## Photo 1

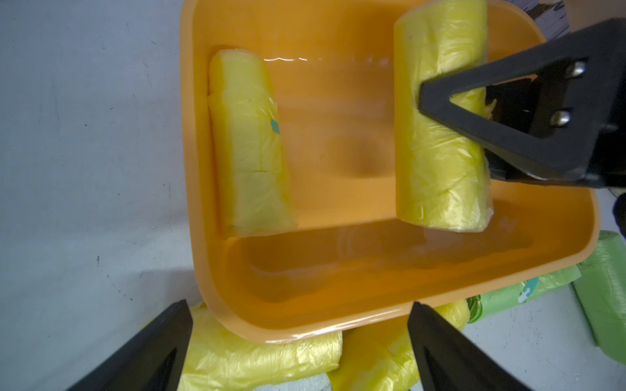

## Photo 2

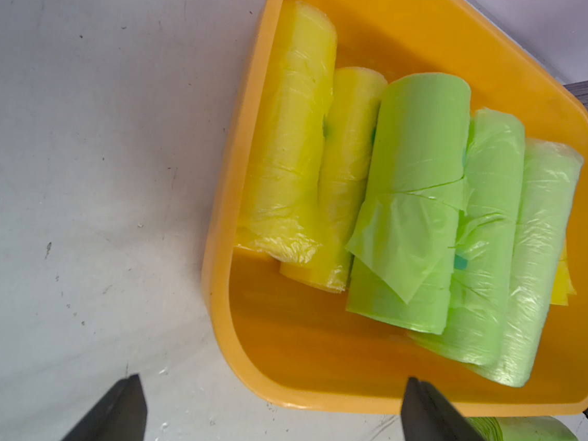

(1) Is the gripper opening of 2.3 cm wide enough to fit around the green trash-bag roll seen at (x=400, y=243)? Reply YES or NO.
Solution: NO.
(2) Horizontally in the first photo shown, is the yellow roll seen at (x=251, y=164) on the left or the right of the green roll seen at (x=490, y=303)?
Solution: Left.
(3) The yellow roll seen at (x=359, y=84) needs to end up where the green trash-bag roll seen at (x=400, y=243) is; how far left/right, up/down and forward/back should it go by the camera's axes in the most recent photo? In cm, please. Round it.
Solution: 1 cm to the right, 9 cm down, 5 cm back.
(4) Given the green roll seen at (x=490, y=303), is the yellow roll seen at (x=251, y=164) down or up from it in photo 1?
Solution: Up.
